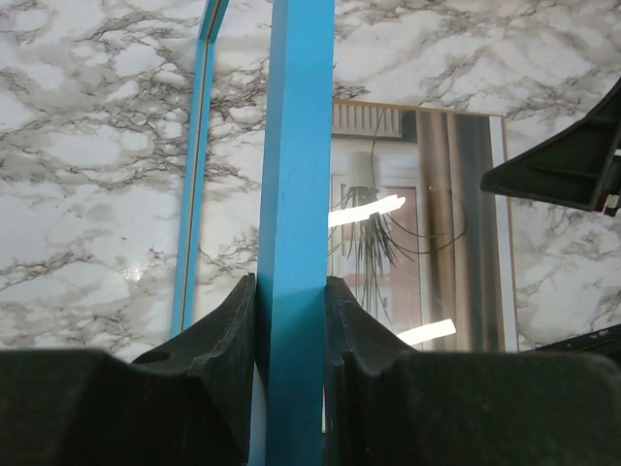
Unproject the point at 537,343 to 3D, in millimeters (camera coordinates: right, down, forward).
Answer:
(294, 138, 493)

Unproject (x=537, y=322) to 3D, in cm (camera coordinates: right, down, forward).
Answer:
(29.6, 11.2, 49.7)

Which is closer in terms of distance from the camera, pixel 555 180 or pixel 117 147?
pixel 555 180

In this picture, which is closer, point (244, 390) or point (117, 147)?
point (244, 390)

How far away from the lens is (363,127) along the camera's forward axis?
0.490 meters

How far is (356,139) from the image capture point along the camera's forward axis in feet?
1.594

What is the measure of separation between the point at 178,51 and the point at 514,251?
50.6 cm

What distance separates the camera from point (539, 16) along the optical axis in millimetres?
572

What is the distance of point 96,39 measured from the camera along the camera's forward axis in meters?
0.453

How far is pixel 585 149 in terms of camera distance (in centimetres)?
26.8

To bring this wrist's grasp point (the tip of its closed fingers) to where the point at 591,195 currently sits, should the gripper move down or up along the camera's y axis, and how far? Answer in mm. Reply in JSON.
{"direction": "up", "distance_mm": 48}

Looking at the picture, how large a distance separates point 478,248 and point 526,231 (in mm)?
79

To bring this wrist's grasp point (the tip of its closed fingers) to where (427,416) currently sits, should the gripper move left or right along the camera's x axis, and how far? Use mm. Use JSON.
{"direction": "right", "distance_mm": 16}

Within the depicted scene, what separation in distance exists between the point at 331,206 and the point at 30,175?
13.50 inches

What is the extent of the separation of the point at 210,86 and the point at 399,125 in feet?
0.804

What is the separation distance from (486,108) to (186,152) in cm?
41.1

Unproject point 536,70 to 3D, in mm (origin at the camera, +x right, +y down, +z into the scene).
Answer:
(330, -247, 556)

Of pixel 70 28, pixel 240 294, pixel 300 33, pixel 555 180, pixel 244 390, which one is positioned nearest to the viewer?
pixel 244 390

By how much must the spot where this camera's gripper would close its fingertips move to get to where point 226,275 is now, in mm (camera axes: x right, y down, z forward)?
(-94, 25, 290)

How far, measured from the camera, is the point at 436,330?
47.0 cm

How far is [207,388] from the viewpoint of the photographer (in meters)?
0.061

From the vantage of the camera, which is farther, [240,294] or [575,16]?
[575,16]

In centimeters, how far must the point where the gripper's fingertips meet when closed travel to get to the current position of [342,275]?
31.3

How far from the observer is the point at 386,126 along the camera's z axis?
0.496 meters

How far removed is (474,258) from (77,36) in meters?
0.563

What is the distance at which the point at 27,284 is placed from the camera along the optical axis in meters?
0.403

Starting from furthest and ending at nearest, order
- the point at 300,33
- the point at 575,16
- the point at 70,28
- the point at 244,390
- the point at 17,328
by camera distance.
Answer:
the point at 575,16
the point at 70,28
the point at 17,328
the point at 300,33
the point at 244,390
